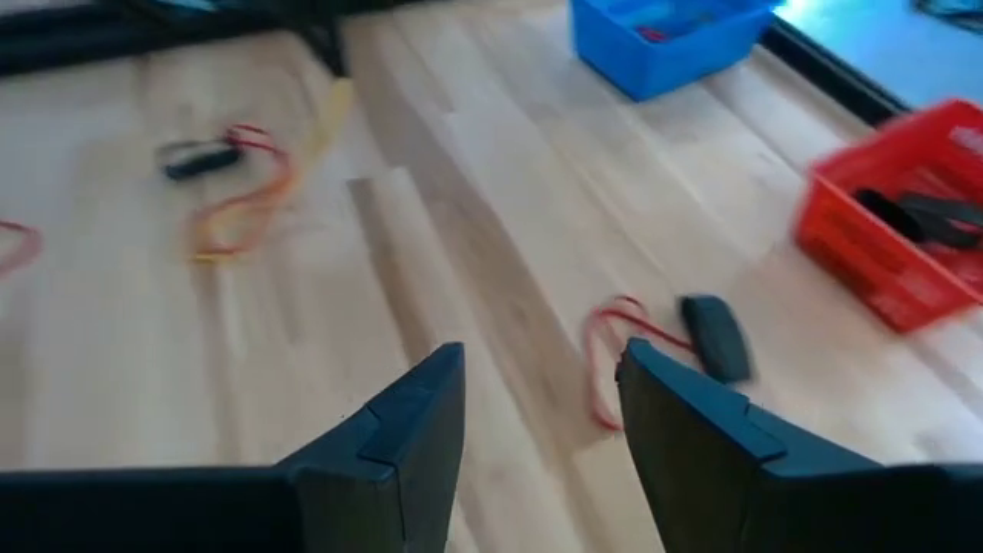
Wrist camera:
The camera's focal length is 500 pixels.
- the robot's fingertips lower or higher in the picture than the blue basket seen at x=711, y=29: Lower
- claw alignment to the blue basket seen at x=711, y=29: Right 14.9 cm / up 9.9 cm
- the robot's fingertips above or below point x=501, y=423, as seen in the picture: Above
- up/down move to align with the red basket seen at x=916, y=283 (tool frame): Down 4.0 cm
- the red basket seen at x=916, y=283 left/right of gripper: Right
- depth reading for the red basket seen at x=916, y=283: 26.2 cm
